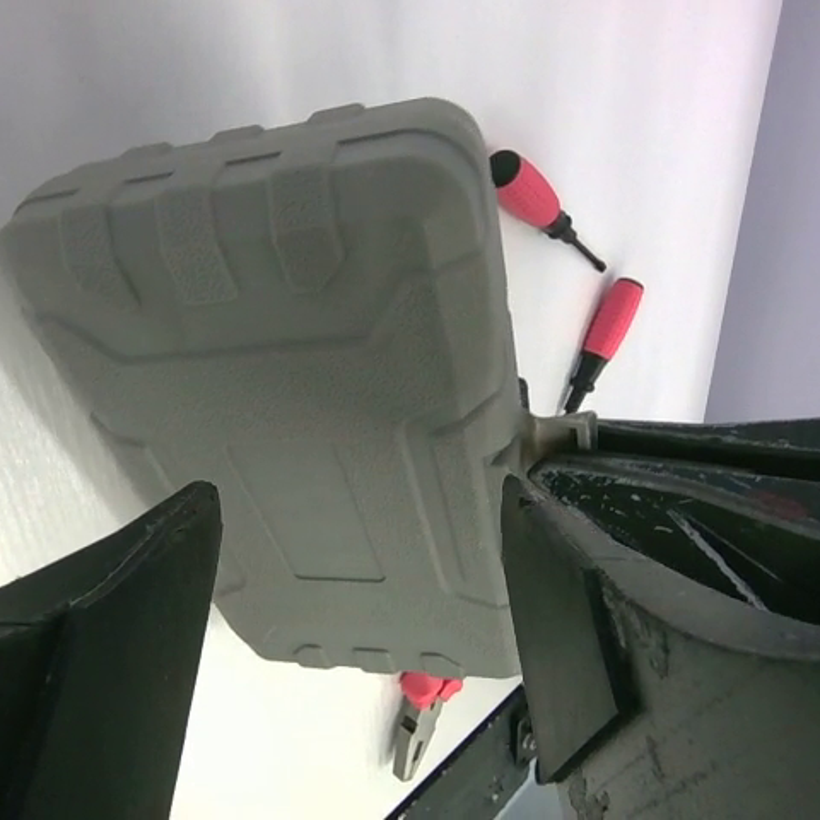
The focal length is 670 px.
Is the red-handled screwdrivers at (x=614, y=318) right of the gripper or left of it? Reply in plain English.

In this image, the red-handled screwdrivers at (x=614, y=318) sits on the gripper's right.

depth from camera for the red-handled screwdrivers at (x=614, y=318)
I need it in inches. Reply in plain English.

The red-handled screwdrivers at (x=614, y=318) appears at a camera distance of 17.5 inches.

